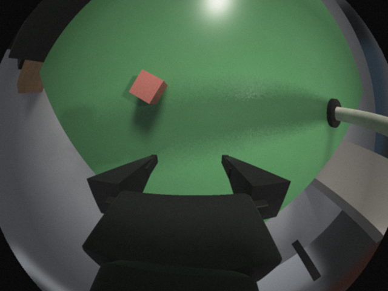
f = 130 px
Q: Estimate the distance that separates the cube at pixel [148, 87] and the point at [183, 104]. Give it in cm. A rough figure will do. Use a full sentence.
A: The point at [183, 104] lies at a distance from the cube at pixel [148, 87] of about 7 centimeters.
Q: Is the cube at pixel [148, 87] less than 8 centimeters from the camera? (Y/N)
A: N.
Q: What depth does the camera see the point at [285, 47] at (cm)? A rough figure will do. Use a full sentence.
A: The camera is separated from the point at [285, 47] by 19 centimeters.
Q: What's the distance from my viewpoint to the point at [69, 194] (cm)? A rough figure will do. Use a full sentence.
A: The range from the camera to the point at [69, 194] is 104 centimeters.
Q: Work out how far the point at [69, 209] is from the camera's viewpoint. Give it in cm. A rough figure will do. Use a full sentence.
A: Seen from the camera, the point at [69, 209] lies at a depth of 112 centimeters.
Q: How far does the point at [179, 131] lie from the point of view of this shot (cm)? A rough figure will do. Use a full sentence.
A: Looking through the camera, the point at [179, 131] is about 24 centimeters away.
